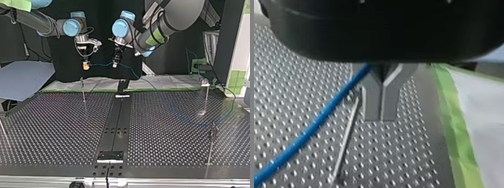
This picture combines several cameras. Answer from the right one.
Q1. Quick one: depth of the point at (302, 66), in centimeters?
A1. Around 68.8 centimeters

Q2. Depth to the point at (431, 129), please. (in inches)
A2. Around 24.6 inches

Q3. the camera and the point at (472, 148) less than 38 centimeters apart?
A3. Nope

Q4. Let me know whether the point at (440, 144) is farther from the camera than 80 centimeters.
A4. Nope

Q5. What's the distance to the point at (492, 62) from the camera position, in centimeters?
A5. Around 92.8 centimeters

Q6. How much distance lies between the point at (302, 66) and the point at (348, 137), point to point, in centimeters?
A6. Around 28.7 centimeters

